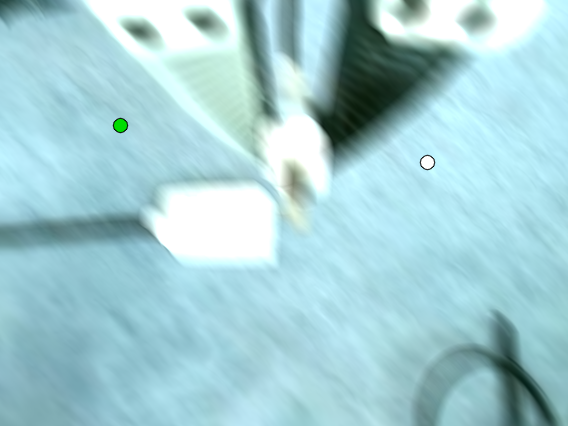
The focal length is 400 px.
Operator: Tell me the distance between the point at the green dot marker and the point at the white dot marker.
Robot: ~6.7 inches.
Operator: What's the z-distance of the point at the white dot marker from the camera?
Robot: ~8.6 inches.
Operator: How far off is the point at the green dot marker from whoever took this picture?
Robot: ~8.9 inches.
